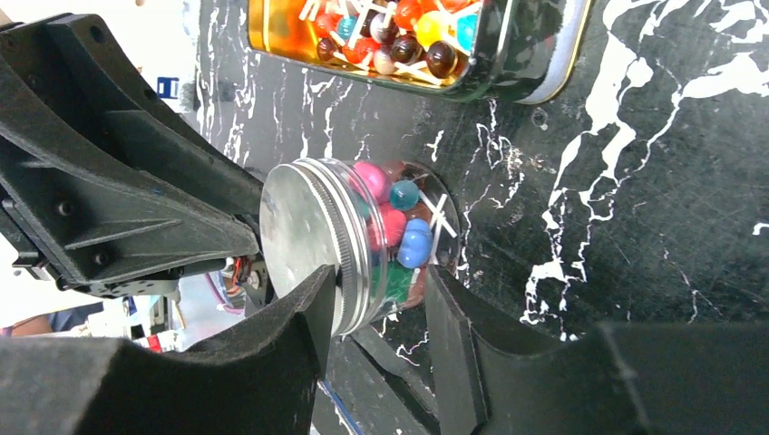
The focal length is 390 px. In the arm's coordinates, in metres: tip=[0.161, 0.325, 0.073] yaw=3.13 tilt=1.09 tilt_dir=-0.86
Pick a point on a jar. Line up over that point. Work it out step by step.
Jar: pixel (361, 217)
Going straight down, the gripper lands at: (479, 249)
Gap right in the image: about -0.015 m
Gap up in the image: about 0.020 m
Image right, in the arm's axes = (cos(yaw), sin(yaw)) = (cos(3.13), sin(3.13)) = (-1.000, 0.012)
Image up, in the arm's axes = (-sin(yaw), cos(yaw)) = (-0.012, -1.000)
Move = gap right * image right + gap up * image up = -0.015 * (-1.000, 0.012) + 0.020 * (-0.012, -1.000) = (0.015, -0.020) m
New position = tip + move = (0.161, 0.325) + (0.015, -0.020) = (0.176, 0.305) m
Length of the move = sqrt(0.015^2 + (-0.020)^2) = 0.025 m
Lined up before the move (within 0.02 m)? 0.025 >= 0.02, so no
